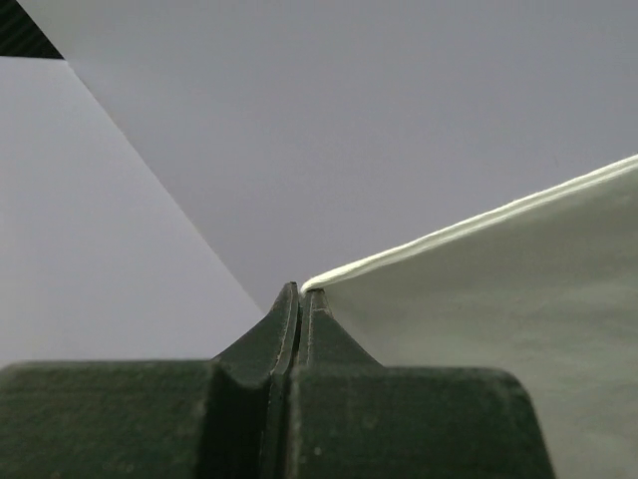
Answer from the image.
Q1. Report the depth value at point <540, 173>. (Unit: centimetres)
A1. 70.8

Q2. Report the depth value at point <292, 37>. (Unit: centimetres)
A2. 61.6

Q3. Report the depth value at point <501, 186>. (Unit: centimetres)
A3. 71.8

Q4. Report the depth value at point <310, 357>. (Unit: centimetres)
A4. 8.1

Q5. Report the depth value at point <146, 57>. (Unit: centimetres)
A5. 66.5

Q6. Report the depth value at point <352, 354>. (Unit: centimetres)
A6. 8.3

